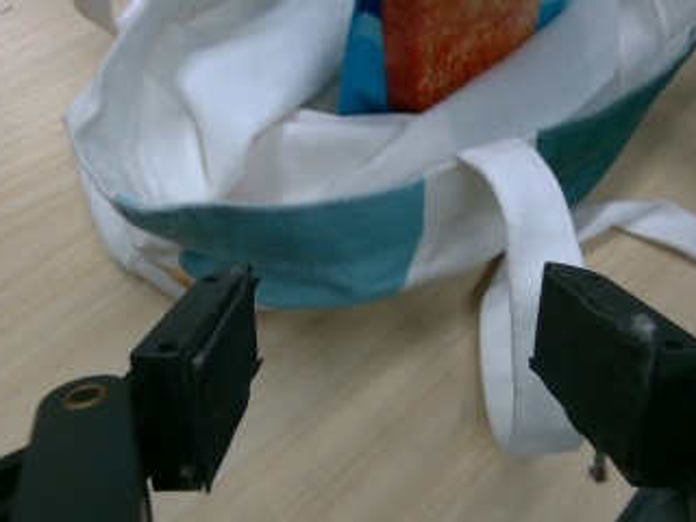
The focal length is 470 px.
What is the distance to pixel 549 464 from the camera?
182 millimetres

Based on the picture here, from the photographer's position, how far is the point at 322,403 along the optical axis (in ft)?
0.612

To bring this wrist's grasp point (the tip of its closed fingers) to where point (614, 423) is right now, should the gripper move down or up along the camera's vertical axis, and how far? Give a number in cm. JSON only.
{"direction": "down", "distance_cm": 1.9}

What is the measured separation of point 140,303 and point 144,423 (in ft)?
0.465

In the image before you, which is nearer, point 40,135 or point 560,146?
point 560,146

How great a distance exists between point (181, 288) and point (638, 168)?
24.4 centimetres

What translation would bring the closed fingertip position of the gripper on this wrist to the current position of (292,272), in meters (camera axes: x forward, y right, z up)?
(0.041, -0.031, 0.004)

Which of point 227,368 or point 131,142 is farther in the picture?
point 131,142

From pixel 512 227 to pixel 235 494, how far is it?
13.3cm

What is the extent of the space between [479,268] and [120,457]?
0.612 ft

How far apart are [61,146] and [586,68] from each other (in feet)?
0.823

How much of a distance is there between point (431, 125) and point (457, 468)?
131 mm

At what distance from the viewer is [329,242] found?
0.141 m

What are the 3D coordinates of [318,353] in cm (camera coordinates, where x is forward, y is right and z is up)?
(19.5, -1.2, -3.8)

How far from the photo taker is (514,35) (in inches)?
7.48

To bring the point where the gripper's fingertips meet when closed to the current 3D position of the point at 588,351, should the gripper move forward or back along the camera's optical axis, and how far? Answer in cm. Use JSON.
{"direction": "back", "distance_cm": 3.3}

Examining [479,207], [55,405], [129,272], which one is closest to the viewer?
[55,405]

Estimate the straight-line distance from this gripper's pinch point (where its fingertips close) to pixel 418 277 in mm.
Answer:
55

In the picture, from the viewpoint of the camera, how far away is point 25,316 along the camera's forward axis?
0.194 metres

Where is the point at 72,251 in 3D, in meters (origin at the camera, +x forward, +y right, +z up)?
(0.208, -0.120, 0.004)

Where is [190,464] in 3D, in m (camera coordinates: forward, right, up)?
(0.071, -0.023, -0.030)

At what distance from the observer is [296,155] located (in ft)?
0.631

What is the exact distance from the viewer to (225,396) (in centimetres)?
8.1

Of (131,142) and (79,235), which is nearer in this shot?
(131,142)

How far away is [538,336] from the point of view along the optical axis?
96 mm

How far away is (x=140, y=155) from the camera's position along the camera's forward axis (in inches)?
6.90

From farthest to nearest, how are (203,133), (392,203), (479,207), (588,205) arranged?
(588,205) → (203,133) → (479,207) → (392,203)
